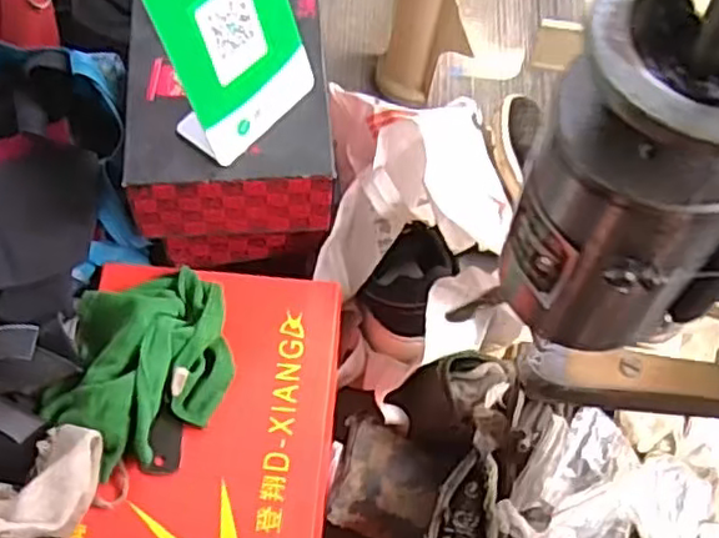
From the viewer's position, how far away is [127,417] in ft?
1.95

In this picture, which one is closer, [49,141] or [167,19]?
[167,19]

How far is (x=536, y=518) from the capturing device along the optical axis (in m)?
0.63

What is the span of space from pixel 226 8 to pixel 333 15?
451 mm

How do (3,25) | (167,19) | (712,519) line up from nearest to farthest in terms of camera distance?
1. (167,19)
2. (712,519)
3. (3,25)

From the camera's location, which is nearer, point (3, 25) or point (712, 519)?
point (712, 519)

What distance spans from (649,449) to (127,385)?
1.459 feet

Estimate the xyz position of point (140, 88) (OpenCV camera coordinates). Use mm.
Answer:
(-182, -146, 650)

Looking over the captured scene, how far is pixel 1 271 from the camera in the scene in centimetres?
62.0

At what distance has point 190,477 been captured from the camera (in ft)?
2.01

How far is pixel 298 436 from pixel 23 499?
22.1 cm

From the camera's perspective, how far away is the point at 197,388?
634 mm

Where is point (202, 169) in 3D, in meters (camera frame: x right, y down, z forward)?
(-0.124, -0.076, 0.615)

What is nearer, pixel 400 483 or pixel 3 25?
pixel 400 483

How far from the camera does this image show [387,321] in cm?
76.8

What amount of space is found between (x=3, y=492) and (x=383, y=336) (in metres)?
0.37

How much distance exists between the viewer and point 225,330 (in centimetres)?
66.4

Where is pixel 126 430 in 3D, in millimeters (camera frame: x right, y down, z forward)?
(-184, 128, 594)

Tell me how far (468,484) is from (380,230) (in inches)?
9.78

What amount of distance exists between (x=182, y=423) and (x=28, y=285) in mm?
171

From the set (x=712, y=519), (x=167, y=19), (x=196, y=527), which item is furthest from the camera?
(x=712, y=519)

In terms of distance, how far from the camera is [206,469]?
61.4 centimetres

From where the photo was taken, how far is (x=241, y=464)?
61.7 cm
